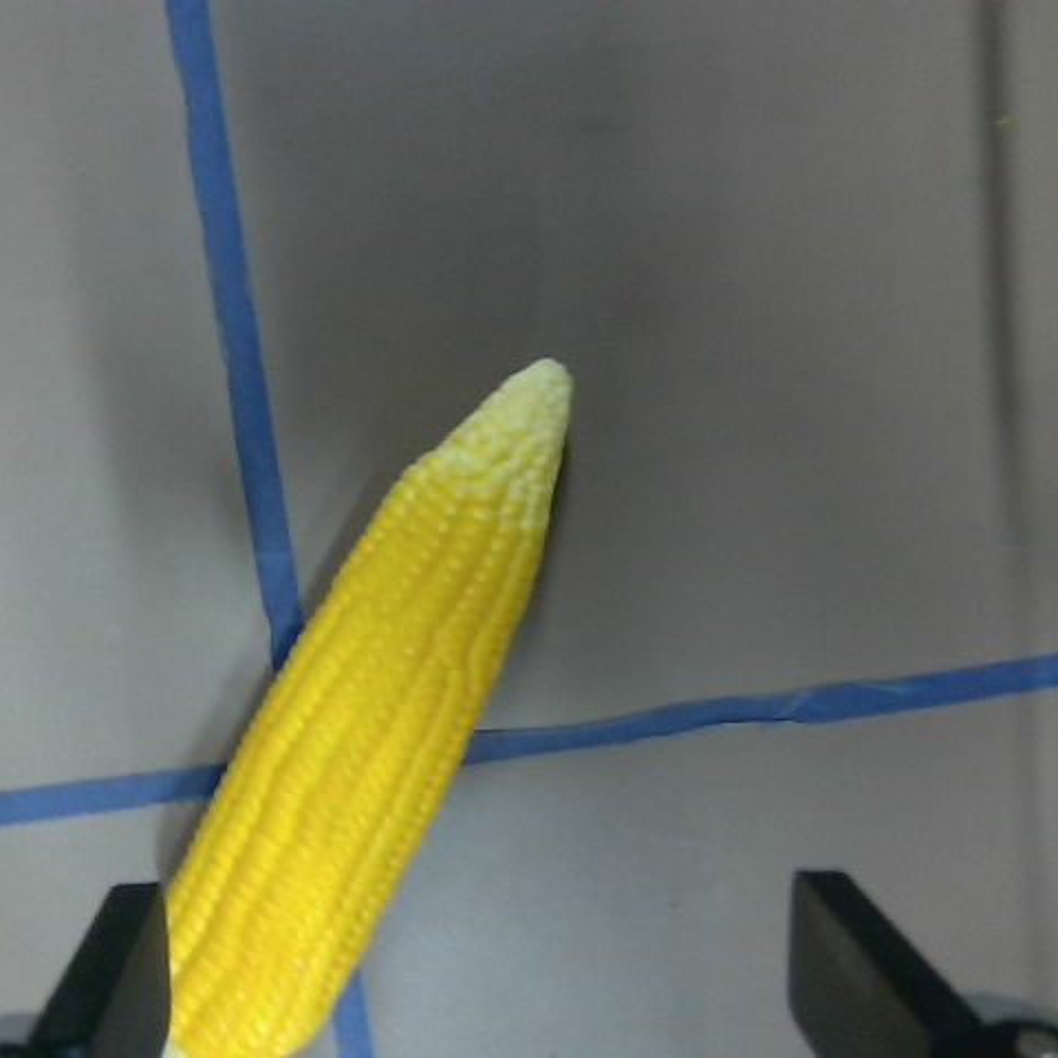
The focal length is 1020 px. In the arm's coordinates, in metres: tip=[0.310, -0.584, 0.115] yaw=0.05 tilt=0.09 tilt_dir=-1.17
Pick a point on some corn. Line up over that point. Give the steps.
Corn: at (362, 750)
Where the gripper would land: (432, 702)
Offset right in the image ≈ -0.017 m
Offset up in the image ≈ -0.011 m
Image right, in the arm's axes = (cos(yaw), sin(yaw)) = (cos(0.05), sin(0.05)) = (0.999, 0.050)
Image up, in the arm's axes = (-sin(yaw), cos(yaw)) = (-0.050, 0.999)
Move = offset right × image right + offset up × image up = -0.017 × (0.999, 0.050) + (-0.011) × (-0.050, 0.999) = (-0.016, -0.012) m
Target = tip + move = (0.310, -0.584) + (-0.016, -0.012) = (0.294, -0.596) m
Length of the move = √((-0.016)² + (-0.012)²) = 0.02000 m
Lined up before moving (within 0.02 m)? 0.02000 ≥ 0.02, so no
